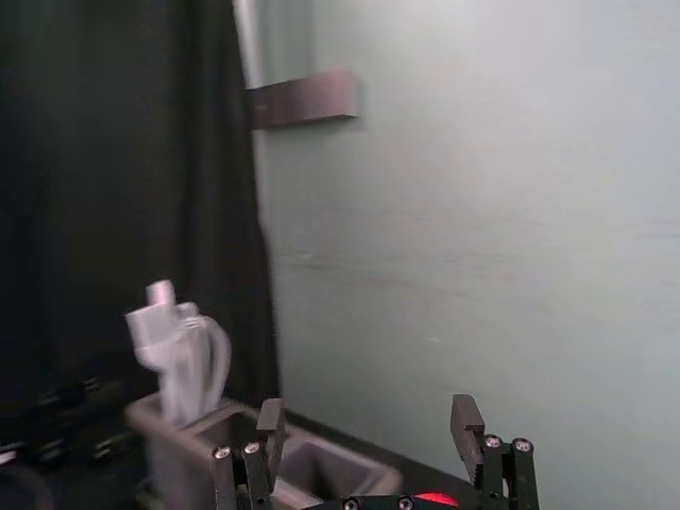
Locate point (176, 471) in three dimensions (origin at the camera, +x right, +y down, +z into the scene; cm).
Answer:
(-13.1, 17.4, 33.4)

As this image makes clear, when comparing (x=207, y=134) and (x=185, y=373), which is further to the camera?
(x=207, y=134)

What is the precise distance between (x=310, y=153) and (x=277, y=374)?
1.838 feet

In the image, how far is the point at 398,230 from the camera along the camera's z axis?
812mm

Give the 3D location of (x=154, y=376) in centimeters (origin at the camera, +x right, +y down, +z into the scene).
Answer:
(-34.7, 22.7, 78.2)

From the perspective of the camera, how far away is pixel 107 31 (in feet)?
2.537

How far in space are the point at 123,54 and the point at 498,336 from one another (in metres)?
0.872

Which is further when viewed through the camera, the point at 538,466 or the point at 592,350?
the point at 538,466

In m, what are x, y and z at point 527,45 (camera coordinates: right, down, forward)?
(0.288, -0.323, 0.635)

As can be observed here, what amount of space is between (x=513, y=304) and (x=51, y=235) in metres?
0.835

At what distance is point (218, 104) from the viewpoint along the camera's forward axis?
90.6cm

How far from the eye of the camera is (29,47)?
0.698 meters

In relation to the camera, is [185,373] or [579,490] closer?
[185,373]

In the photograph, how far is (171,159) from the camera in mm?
872

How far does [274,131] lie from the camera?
95.1cm

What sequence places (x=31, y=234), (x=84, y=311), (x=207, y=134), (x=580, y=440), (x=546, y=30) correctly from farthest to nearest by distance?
1. (x=207, y=134)
2. (x=84, y=311)
3. (x=31, y=234)
4. (x=580, y=440)
5. (x=546, y=30)

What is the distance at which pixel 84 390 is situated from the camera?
462mm

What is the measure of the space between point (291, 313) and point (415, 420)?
0.373 metres

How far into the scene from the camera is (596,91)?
594 mm

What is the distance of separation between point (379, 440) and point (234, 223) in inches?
23.11

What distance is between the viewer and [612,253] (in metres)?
0.615

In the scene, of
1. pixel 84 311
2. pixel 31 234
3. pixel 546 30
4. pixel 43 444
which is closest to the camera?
pixel 43 444

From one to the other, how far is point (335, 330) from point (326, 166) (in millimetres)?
365
